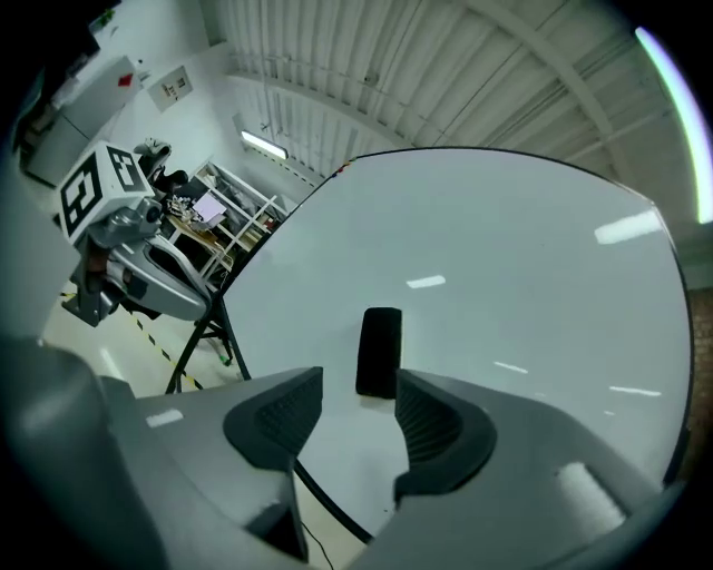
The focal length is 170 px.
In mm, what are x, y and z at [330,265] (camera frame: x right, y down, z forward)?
(-61, -41, 367)

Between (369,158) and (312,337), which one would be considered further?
(369,158)

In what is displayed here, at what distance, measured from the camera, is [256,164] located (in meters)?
2.98

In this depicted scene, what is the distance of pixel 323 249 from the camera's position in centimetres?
41.0

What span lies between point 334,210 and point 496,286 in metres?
0.47

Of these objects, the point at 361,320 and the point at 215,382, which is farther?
the point at 215,382

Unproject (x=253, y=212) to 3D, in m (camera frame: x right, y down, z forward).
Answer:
(-2.489, -1.717, 3.467)

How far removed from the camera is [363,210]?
17.15 inches

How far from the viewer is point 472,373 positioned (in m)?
0.16

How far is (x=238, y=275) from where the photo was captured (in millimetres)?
577

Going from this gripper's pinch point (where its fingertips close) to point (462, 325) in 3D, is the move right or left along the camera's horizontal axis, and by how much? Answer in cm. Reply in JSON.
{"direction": "right", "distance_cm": 14.4}

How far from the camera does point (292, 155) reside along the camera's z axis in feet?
8.76

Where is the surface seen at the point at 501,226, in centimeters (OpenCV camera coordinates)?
(26.0, -10.4, 24.1)

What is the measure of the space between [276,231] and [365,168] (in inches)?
17.40

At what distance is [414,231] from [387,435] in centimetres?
33.9

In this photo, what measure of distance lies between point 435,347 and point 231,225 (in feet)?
15.89

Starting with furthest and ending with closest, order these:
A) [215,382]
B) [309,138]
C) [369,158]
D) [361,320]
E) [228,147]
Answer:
1. [228,147]
2. [309,138]
3. [215,382]
4. [369,158]
5. [361,320]

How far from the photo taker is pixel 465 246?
25.4cm

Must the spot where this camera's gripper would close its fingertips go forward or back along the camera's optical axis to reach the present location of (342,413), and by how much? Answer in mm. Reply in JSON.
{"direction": "forward", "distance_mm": 87}

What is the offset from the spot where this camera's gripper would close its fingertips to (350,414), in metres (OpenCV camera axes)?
(-0.003, 0.120, 0.083)

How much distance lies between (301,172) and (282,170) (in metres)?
0.63

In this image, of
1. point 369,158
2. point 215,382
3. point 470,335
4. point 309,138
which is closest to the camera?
point 470,335

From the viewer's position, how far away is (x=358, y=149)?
6.449 ft

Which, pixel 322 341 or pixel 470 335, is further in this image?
pixel 322 341

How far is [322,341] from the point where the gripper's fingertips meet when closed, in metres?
0.18

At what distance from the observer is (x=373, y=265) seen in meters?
0.31

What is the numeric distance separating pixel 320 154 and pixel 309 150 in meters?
0.25
